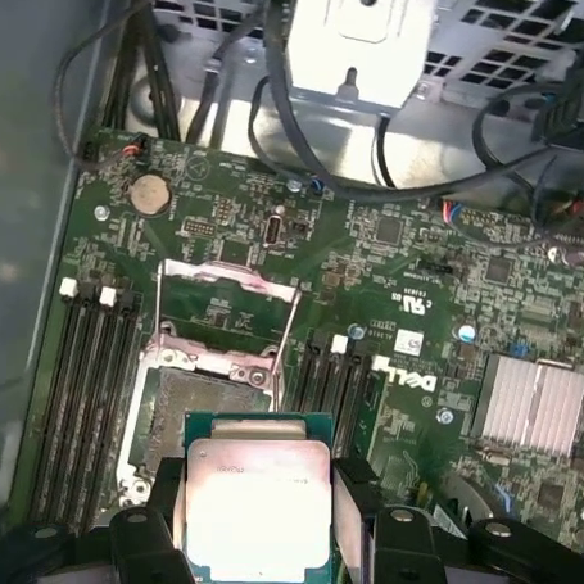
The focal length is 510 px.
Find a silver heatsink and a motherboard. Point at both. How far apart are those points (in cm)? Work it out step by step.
Silver heatsink: pixel (530, 404), depth ≈ 24.6 cm
Motherboard: pixel (476, 369), depth ≈ 25.9 cm
Difference across the image ≈ 2.6 cm
Depth difference = 25.9 − 24.6 = 1.3 cm
Distance = √(difference across the image² + depth difference²) = √(2.6² + 1.3²) = 2.9 cm
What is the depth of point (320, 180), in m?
0.232
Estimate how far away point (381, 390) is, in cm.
25.8
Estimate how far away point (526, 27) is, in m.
0.205
